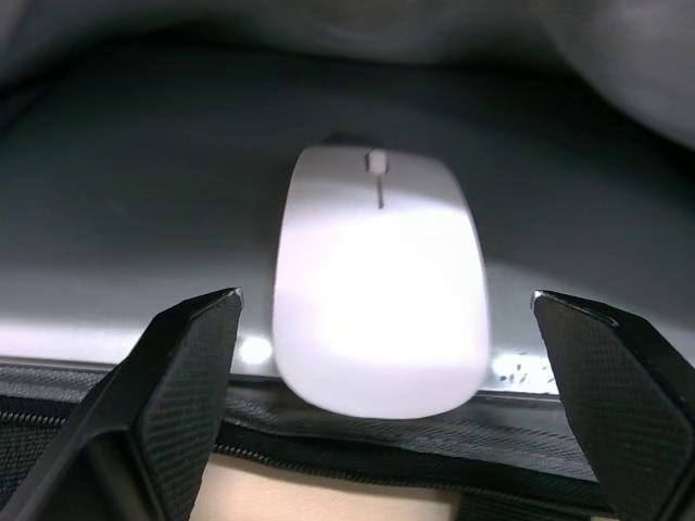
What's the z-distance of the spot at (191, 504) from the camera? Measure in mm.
Around 70 mm.
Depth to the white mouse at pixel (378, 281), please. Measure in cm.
Its depth is about 11.4 cm.
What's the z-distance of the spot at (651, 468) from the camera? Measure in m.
About 0.064 m from the camera.
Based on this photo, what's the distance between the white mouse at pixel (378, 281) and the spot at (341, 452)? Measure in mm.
approx 46 mm
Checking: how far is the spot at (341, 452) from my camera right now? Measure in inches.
Roughly 4.5 in from the viewpoint.
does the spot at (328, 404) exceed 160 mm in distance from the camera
No.
